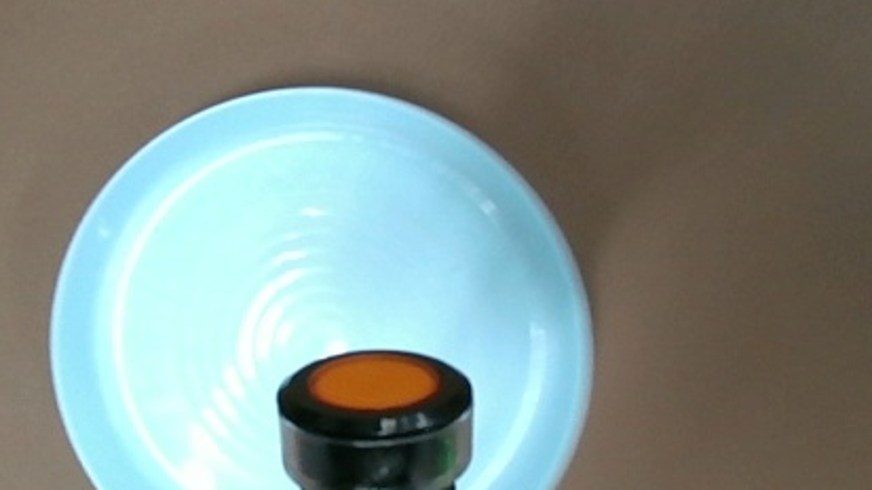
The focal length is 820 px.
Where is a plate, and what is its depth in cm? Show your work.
Location: (296, 227)
Opposite edges: (54, 369), (582, 286)
Size in the image = sqrt((582 - 54)^2 + (369 - 286)^2) = 534 px
Real size ≈ 18.3 cm
Depth = focal length * real size / size in the image = 820 * 18.3 / 534 = 28.1 cm
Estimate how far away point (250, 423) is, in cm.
29.4
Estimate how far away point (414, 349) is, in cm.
29.1
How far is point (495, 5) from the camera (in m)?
0.277
